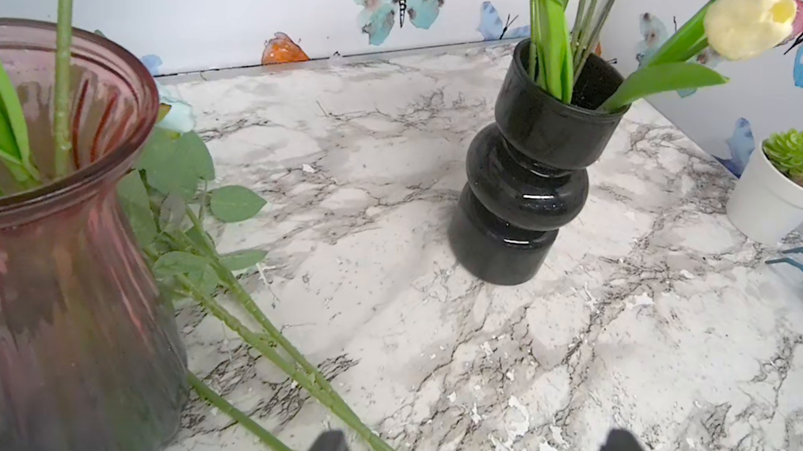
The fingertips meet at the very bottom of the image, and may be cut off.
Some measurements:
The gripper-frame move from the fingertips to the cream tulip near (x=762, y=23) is 15 cm to the right, 2 cm up and 20 cm forward.
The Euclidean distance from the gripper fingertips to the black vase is 31 cm.
